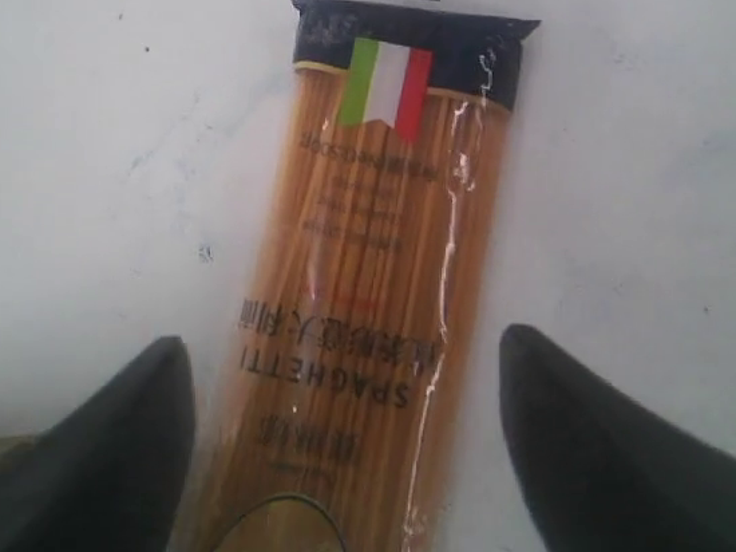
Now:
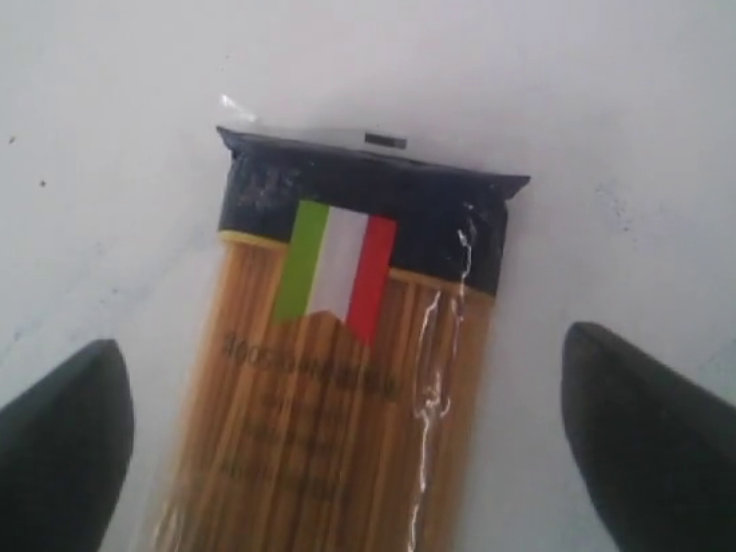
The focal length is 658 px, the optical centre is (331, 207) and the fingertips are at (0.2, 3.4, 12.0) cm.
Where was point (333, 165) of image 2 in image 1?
[382, 12]
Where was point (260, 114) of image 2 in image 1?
out of view
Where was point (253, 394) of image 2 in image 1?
[326, 176]
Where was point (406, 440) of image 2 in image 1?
[441, 208]
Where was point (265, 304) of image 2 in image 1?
[332, 114]
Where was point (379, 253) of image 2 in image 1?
[419, 76]
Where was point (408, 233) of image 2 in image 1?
[442, 60]
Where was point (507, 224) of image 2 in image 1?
[522, 59]
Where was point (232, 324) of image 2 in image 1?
[308, 127]
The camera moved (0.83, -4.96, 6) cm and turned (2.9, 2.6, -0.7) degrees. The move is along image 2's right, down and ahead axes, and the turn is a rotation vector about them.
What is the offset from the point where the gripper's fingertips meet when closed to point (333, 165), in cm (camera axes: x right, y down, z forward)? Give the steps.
Same point in image 1: (382, 12)
Lens distortion: small
With the camera's turn undone = (382, 12) rotated by (-2.9, -2.6, 0.7) degrees = (354, 49)
Parallax in y = 49 - 165 = -116 px
Pixels from centre = 49 - 207 = -158 px
Depth = (focal length * move down - pixels from centre * move ahead) / parallax = (658 * (-4.96) - (-158) * 6) / (-116) = (-3263.68 - (-948)) / (-116) = -2315.68 / (-116) = 20.0 cm
Right of the camera = (x - centre x) * depth / focal length = (333 - 331) * 20.0 / 658 = 0.1 cm
Down from the camera = (y - centre y) * depth / focal length = (165 - 207) * 20.0 / 658 = -1.3 cm
Offset = (right, down, depth) - fingertips = (0.1, -1.3, 20.0) - (0.2, 3.4, 12.0) = (-0.1, -4.7, 8.0) cm
Would closing now pinch that exact spot? no
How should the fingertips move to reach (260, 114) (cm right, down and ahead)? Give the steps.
Same point in image 1: out of view, so can't triangulate
Depth ~ 23.8 cm
Right of the camera = (x - centre x) * depth / focal length = (260 - 331) * 23.8 / 658 = -2.6 cm
Down from the camera = (y - centre y) * depth / focal length = (114 - 207) * 23.8 / 658 = -3.4 cm
Offset = (right, down, depth) - fingertips = (-2.6, -3.4, 23.8) - (0.2, 3.4, 12.0) = (-2.8, -6.8, 11.8) cm
Would closing now pinch that exact spot? no
